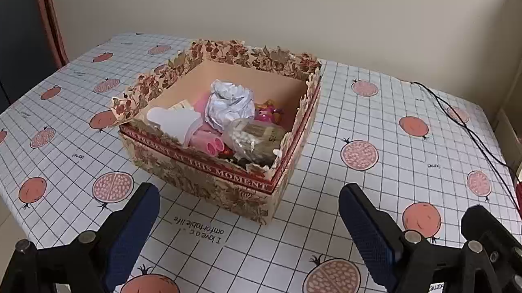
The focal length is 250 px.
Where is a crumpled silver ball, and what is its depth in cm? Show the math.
Location: (231, 103)
Opposite edges: (207, 102), (254, 114)
Apparent size = √((254 − 207)² + (114 − 102)²) = 49 px
Physical size ≈ 8.1 cm
Distance = focal length × physical size / apparent size = 250 × 8.1 / 49 = 41.3 cm
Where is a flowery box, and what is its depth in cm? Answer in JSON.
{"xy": [208, 180], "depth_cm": 26.7}
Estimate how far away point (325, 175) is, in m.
0.34
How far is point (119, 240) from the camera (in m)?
0.07
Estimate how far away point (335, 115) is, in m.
0.45
